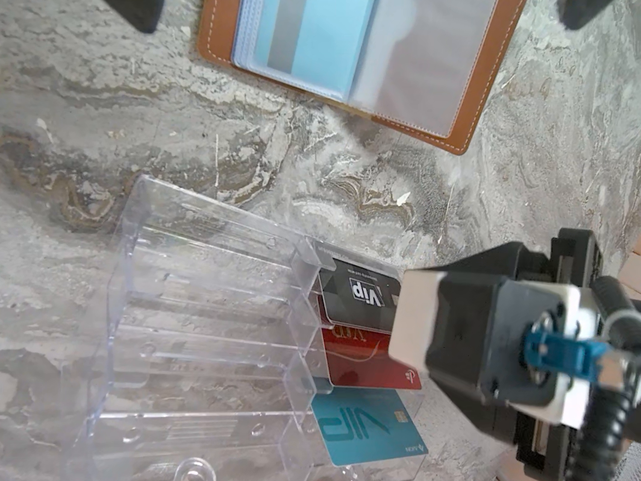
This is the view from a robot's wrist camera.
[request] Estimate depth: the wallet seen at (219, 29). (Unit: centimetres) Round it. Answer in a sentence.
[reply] The distance from the camera to the wallet seen at (219, 29) is 19 centimeters.
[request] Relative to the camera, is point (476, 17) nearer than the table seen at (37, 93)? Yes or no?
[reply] No
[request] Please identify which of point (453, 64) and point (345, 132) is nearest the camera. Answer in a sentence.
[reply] Checking point (453, 64) against point (345, 132), the one with less depth is point (453, 64).
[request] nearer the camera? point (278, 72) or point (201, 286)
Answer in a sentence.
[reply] For point (278, 72) versus point (201, 286), closer to the camera is point (278, 72).
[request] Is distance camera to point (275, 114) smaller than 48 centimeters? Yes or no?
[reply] Yes
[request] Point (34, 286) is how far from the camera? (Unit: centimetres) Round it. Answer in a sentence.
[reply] Relative to the camera, point (34, 286) sits at a depth of 20 centimeters.
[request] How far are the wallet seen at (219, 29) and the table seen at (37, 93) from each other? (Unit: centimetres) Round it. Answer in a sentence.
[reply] The real-world distance between the wallet seen at (219, 29) and the table seen at (37, 93) is approximately 8 centimeters.
